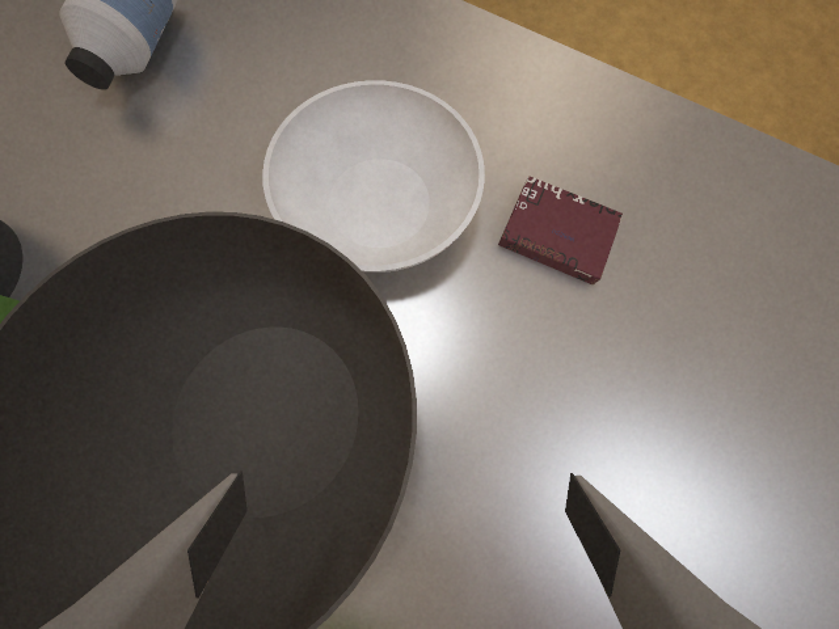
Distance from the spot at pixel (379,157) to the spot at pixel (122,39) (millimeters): 242
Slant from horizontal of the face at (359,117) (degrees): 52
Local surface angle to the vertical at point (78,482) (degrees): 22
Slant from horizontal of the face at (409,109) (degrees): 60
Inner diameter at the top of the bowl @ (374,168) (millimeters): 162
